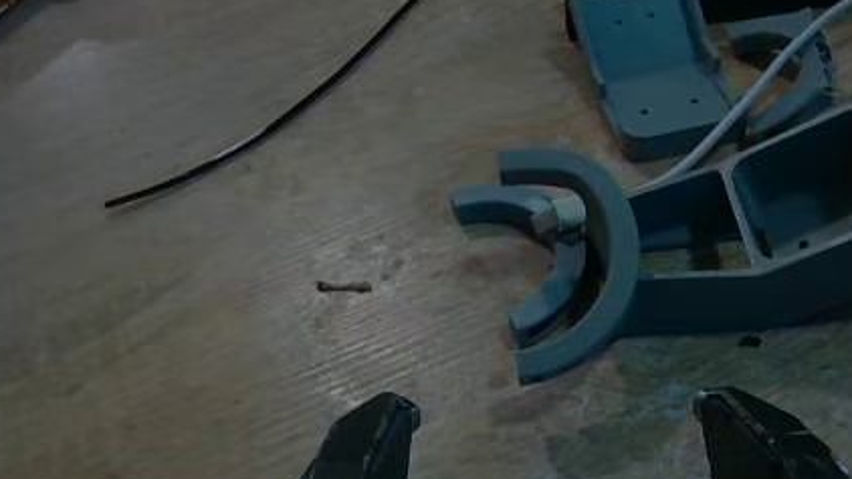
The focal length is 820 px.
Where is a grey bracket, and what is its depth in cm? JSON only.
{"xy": [643, 35], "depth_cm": 28.7}
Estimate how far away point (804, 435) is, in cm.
9.0
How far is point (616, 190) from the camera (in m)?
0.210
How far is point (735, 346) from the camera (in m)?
0.214
